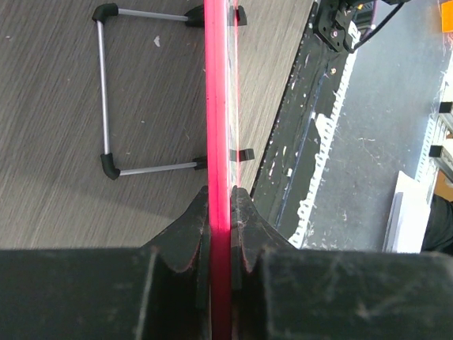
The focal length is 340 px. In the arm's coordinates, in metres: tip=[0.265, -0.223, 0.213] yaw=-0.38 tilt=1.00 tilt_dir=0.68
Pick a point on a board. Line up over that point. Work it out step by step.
Board: pixel (224, 8)
Where the gripper would land: (85, 163)
Error right in the image ≈ -0.035 m (as if seen from straight overhead; perspective puts the point's pixel right of the landing spot)
Error up in the image ≈ 0.058 m
Image right, in the arm's axes = (cos(yaw), sin(yaw)) = (cos(-0.38), sin(-0.38)) = (0.929, -0.371)
Image up, in the arm's axes = (-sin(yaw), cos(yaw)) = (0.371, 0.929)
Move = error right × image right + error up × image up = -0.035 × (0.929, -0.371) + 0.058 × (0.371, 0.929) = (-0.011, 0.067) m
New position = tip + move = (0.265, -0.223) + (-0.011, 0.067) = (0.254, -0.156) m
Length of the move = √((-0.011)² + 0.067²) = 0.068 m
Already lined up (within 0.02 m)? 0.068 ≥ 0.02, so no
